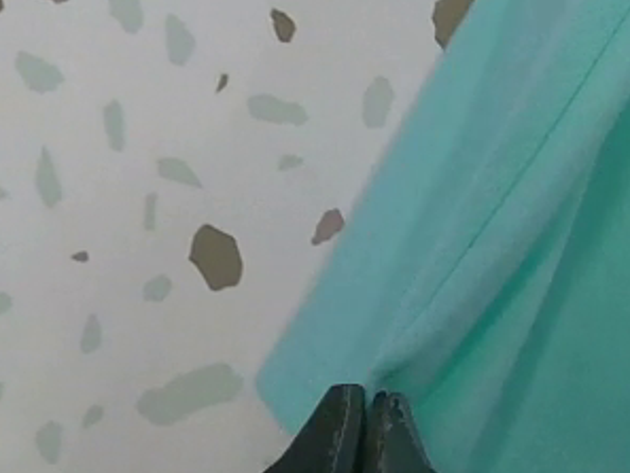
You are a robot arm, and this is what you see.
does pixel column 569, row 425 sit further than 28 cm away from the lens no
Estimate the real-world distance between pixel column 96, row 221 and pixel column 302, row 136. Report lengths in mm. 66 mm
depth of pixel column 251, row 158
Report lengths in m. 0.235 m
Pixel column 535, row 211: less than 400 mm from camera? yes
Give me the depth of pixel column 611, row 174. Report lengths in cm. 20.4 cm
